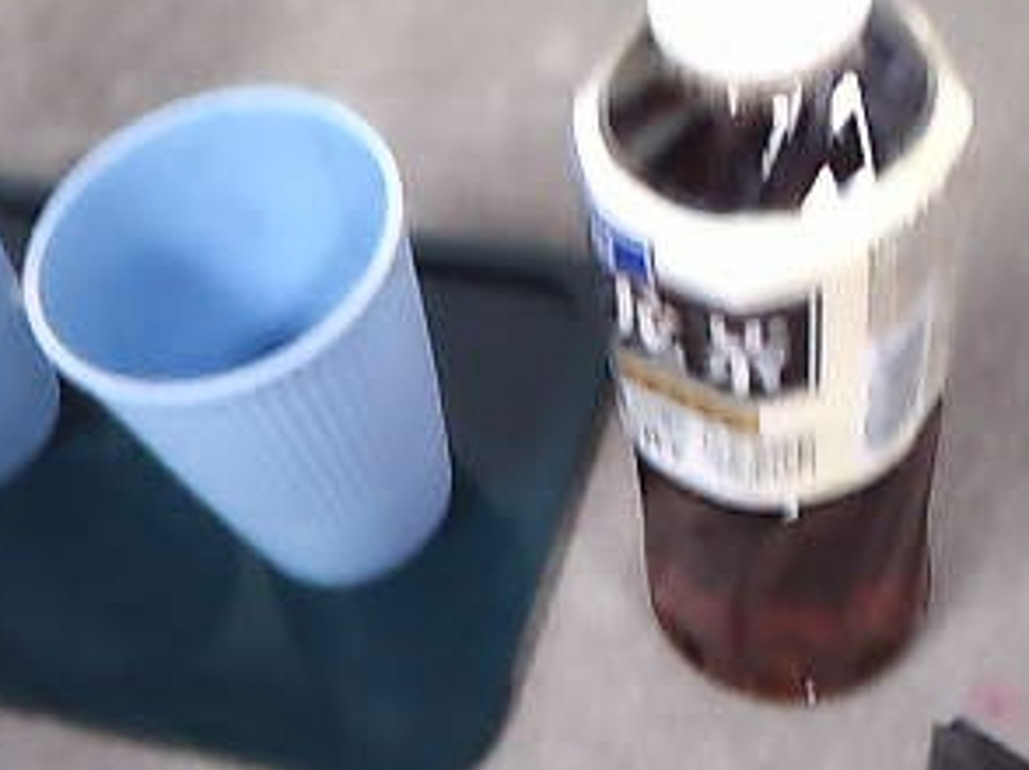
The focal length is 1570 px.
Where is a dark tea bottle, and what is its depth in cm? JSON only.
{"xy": [768, 141], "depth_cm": 22.4}
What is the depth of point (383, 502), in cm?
37.1
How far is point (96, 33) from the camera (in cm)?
54.0
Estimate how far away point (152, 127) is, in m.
0.35
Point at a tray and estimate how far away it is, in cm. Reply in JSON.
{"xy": [85, 596], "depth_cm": 41.5}
